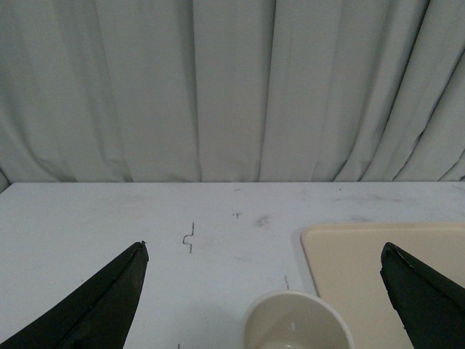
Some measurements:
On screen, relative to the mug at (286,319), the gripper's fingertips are higher.
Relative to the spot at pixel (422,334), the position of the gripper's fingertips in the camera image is higher.
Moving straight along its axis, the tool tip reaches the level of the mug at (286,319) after 109 mm.
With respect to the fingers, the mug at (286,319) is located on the right.
